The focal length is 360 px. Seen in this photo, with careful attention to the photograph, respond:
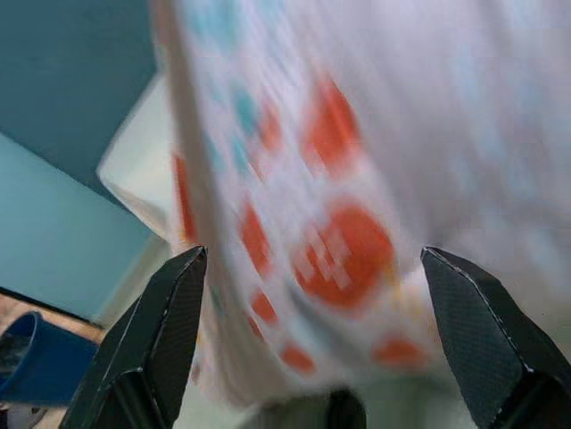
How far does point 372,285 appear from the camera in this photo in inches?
5.14

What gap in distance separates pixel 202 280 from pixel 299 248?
5.4 centimetres

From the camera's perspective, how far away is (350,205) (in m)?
0.132

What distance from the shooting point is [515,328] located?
74mm

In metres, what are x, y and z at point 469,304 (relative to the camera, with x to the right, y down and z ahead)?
(0.044, 0.023, 0.087)

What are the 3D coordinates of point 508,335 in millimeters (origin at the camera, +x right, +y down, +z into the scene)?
(45, 26, 74)

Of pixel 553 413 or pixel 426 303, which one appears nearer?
pixel 553 413

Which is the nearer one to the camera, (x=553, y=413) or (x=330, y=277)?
(x=553, y=413)

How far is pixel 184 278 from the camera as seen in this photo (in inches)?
3.52

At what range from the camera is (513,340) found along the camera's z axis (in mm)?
73

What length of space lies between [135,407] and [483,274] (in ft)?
0.271

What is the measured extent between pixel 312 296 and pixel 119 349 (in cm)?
9.5

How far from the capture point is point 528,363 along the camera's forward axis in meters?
0.068

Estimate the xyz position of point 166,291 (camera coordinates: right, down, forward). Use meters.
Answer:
(-0.027, 0.019, 0.083)

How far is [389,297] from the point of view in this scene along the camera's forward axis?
12.8cm

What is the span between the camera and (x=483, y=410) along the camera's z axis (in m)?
0.081

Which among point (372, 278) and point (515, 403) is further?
point (372, 278)

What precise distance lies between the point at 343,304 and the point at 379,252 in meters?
0.031

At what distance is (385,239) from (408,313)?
2.7 cm

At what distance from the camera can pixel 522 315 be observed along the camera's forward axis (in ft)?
0.251
